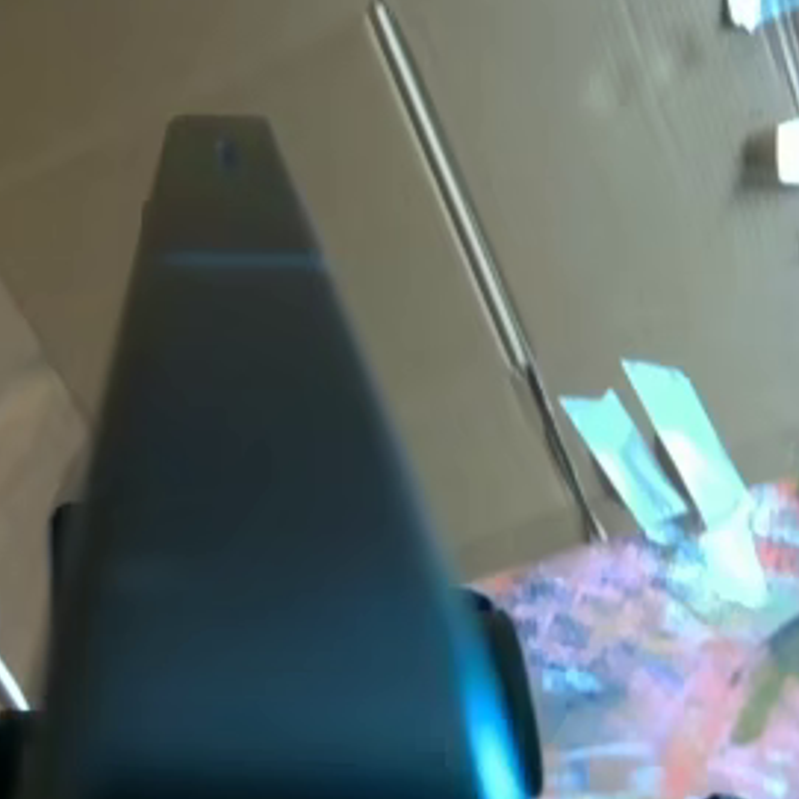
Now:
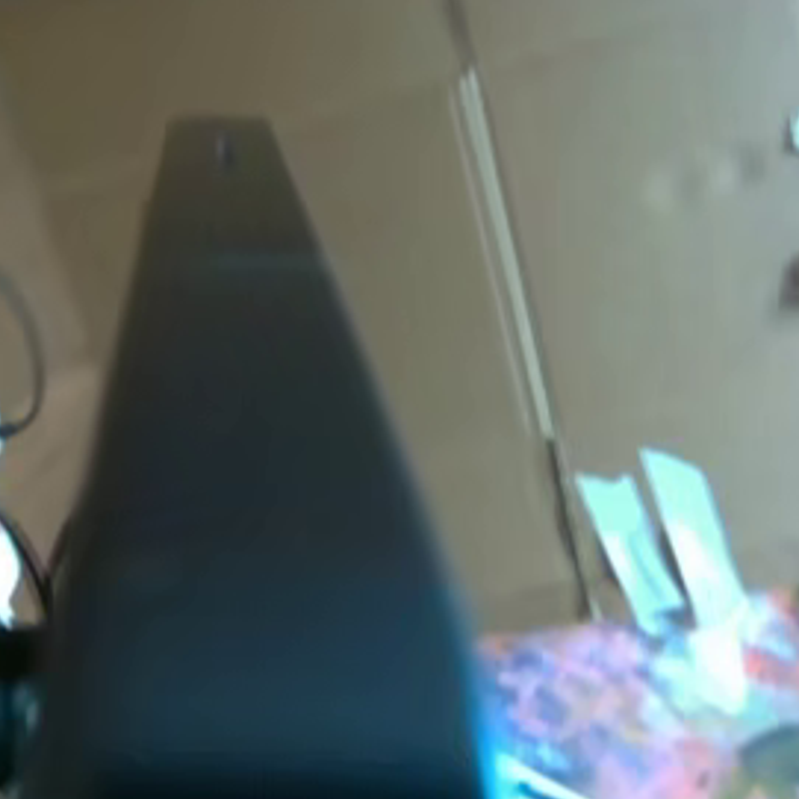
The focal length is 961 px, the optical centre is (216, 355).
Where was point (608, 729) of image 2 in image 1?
[633, 644]
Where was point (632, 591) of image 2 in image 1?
[634, 504]
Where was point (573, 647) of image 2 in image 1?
[584, 569]
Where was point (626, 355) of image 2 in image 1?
[590, 268]
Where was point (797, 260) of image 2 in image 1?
[750, 141]
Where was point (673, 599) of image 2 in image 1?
[677, 506]
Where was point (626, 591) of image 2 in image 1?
[628, 505]
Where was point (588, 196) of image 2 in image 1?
[524, 110]
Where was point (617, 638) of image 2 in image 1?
[627, 553]
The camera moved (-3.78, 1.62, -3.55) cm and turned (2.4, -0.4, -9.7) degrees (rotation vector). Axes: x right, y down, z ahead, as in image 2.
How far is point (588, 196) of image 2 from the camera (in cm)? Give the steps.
Same point in image 1: (524, 110)
Lens distortion: small
With the camera's turn undone = (524, 110) rotated by (-2.4, 0.4, 9.7) degrees = (562, 207)
Shift in x = 562 - 588 = -26 px
Pixels from centre = 562 - 216 = 346 px
Depth = (focal length * move right - pixels from centre * move ahead) / shift = (961 * (-3.78) - 346 * (-3.55)) / (-26) = (-3632.58 - (-1228.3)) / (-26) = -2404.28 / (-26) = 92.5 cm
